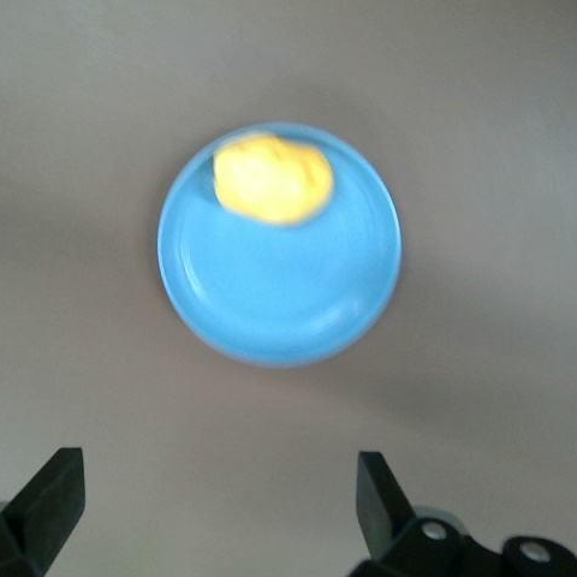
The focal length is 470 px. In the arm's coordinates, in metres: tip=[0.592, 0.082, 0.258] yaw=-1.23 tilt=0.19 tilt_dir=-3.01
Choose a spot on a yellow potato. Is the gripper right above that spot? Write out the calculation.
Yellow potato: pixel (274, 180)
Going straight down, the gripper lands at: (251, 273)
Gap right in the image ≈ 0.019 m
Gap up in the image ≈ 0.081 m
Image right, in the arm's axes = (cos(yaw), sin(yaw)) = (cos(-1.23), sin(-1.23)) = (0.334, -0.942)
Image up, in the arm's axes = (-sin(yaw), cos(yaw)) = (0.942, 0.334)
Move = gap right × image right + gap up × image up = 0.019 × (0.334, -0.942) + 0.081 × (0.942, 0.334) = (0.083, 0.009) m
Goal = tip + move = (0.592, 0.082) + (0.083, 0.009) = (0.675, 0.091) m
Distance to move = √(0.083² + 0.009²) = 0.083 m
Lined up (within 0.02 m)? 0.083 ≥ 0.02, so no
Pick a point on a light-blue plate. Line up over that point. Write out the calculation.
Light-blue plate: pixel (272, 295)
Going straight down, the gripper lands at: (251, 273)
Gap right in the image ≈ 0.018 m
Gap up in the image ≈ -0.019 m
Image right, in the arm's axes = (cos(yaw), sin(yaw)) = (cos(-1.23), sin(-1.23)) = (0.334, -0.942)
Image up, in the arm's axes = (-sin(yaw), cos(yaw)) = (0.942, 0.334)
Move = gap right × image right + gap up × image up = 0.018 × (0.334, -0.942) + (-0.019) × (0.942, 0.334) = (-0.012, -0.023) m
Goal = tip + move = (0.592, 0.082) + (-0.012, -0.023) = (0.580, 0.059) m
Distance to move = √((-0.012)² + (-0.023)²) = 0.026 m
Lined up before the move (within 0.02 m)? 0.026 ≥ 0.02, so no
